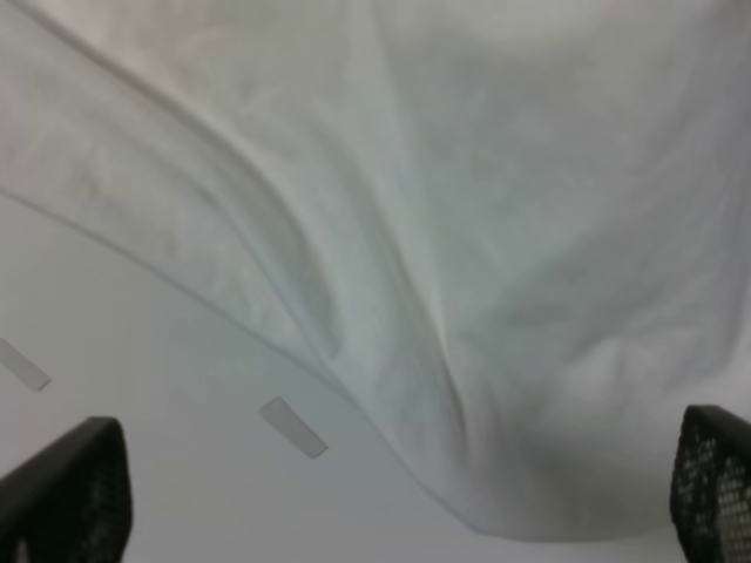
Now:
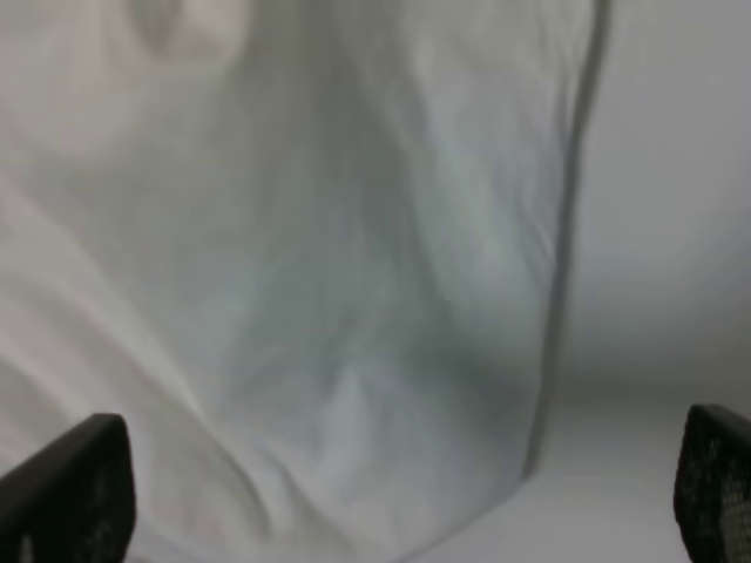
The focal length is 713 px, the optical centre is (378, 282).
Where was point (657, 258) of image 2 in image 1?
out of view
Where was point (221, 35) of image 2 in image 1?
out of view
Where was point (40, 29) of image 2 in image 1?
out of view
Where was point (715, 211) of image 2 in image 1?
out of view
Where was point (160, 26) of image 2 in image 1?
out of view
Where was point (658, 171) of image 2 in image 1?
out of view
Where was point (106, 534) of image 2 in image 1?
on the gripper
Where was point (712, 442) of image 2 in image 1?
on the gripper
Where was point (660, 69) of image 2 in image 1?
out of view
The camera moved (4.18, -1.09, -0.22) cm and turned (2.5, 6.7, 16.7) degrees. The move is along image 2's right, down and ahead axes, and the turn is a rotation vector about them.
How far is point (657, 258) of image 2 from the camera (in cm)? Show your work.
Same point in image 1: out of view, so can't triangulate
Depth by eye ≈ 20.6 cm
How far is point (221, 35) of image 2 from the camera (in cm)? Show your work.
Same point in image 1: out of view, so can't triangulate
Depth by eye ≈ 20.5 cm
